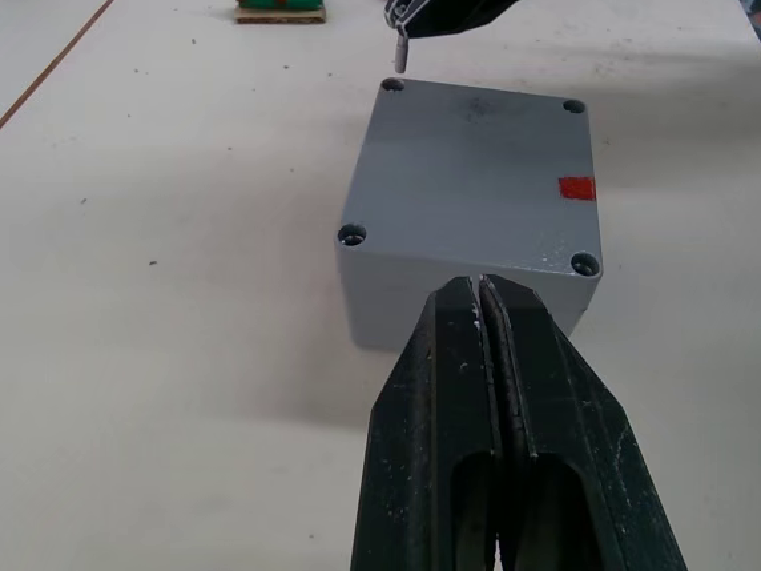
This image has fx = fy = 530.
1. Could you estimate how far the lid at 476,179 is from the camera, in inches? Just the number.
6.0
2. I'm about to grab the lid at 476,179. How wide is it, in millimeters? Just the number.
69
